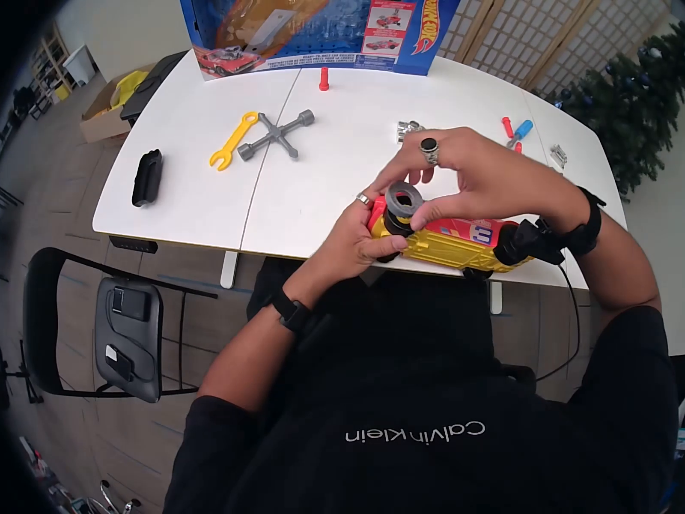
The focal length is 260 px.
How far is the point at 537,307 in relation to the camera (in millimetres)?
1128

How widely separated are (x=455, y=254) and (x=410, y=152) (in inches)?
6.72

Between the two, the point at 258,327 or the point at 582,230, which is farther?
the point at 258,327

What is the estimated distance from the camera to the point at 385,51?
425mm

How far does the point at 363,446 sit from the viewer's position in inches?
6.96

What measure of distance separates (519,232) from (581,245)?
7.3cm

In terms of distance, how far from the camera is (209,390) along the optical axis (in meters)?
0.285

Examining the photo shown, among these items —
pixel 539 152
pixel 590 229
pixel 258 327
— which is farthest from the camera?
pixel 539 152

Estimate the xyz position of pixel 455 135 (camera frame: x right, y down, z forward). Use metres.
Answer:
(0.087, -0.098, 0.180)

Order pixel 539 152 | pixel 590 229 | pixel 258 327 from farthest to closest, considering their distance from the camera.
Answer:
pixel 539 152 → pixel 258 327 → pixel 590 229

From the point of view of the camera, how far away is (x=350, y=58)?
45.0cm

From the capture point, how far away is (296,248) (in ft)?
1.231

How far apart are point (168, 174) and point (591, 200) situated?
61.2cm

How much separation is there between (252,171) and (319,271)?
0.723ft

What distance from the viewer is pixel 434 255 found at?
0.328m

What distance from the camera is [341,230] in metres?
0.309

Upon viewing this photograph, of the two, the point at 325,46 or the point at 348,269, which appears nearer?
the point at 348,269

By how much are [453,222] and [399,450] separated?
23.8cm

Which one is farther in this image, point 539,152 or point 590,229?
point 539,152

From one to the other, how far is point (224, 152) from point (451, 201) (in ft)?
1.253

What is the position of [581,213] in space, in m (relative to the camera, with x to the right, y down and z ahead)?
(0.208, -0.040, 0.157)

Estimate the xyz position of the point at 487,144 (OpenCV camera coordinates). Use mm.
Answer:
(112, -90, 171)

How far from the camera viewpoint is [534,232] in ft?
0.726
